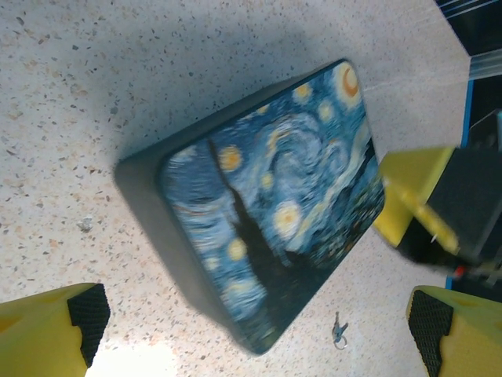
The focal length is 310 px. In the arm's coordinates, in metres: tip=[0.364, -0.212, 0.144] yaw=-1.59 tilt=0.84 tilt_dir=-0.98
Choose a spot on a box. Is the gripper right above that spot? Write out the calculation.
Box: pixel (267, 212)
Spot straight below the gripper: (115, 238)
Gap right in the image ~ 0.058 m
Gap up in the image ~ 0.019 m
Image right, in the arm's axes = (cos(yaw), sin(yaw)) = (cos(-1.59), sin(-1.59)) = (-0.019, -1.000)
Image up, in the arm's axes = (-sin(yaw), cos(yaw)) = (1.000, -0.019)
Move = gap right * image right + gap up * image up = 0.058 * (-0.019, -1.000) + 0.019 * (1.000, -0.019) = (0.018, -0.058) m
Target = tip + move = (0.364, -0.212) + (0.018, -0.058) = (0.382, -0.270) m
Distance to move = sqrt(0.018**2 + (-0.058)**2) = 0.061 m
Lined up (within 0.02 m)? 0.061 >= 0.02, so no
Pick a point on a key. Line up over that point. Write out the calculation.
Key: pixel (339, 330)
Spot straight below the gripper: (115, 238)
Gap right in the image ~ 0.250 m
Gap up in the image ~ -0.140 m
Image right, in the arm's axes = (cos(yaw), sin(yaw)) = (cos(-1.59), sin(-1.59)) = (-0.019, -1.000)
Image up, in the arm's axes = (-sin(yaw), cos(yaw)) = (1.000, -0.019)
Move = gap right * image right + gap up * image up = 0.250 * (-0.019, -1.000) + (-0.140) * (1.000, -0.019) = (-0.145, -0.247) m
Target = tip + move = (0.364, -0.212) + (-0.145, -0.247) = (0.219, -0.459) m
Distance to move = sqrt((-0.145)**2 + (-0.247)**2) = 0.286 m
Already lined up (within 0.02 m)? 0.286 >= 0.02, so no
